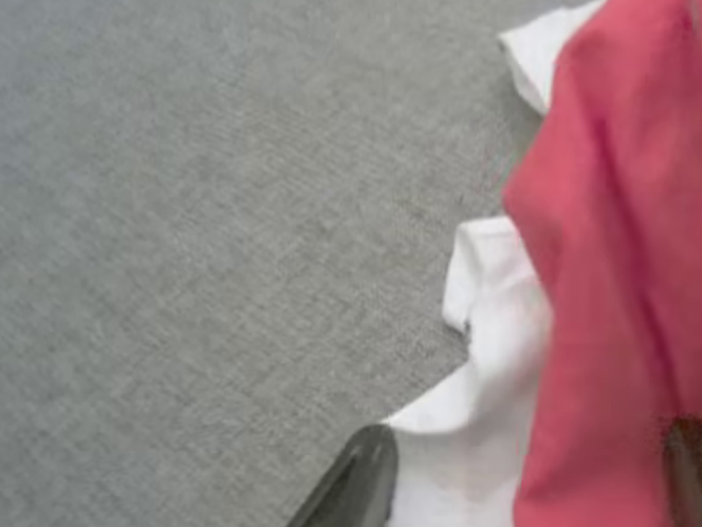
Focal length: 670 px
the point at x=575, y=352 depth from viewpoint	0.086 meters.
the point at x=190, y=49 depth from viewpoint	0.194 meters.
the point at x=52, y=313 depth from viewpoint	0.145 meters.
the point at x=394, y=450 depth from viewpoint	0.100 meters.
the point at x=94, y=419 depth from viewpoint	0.125 meters.
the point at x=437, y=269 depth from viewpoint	0.125 meters.
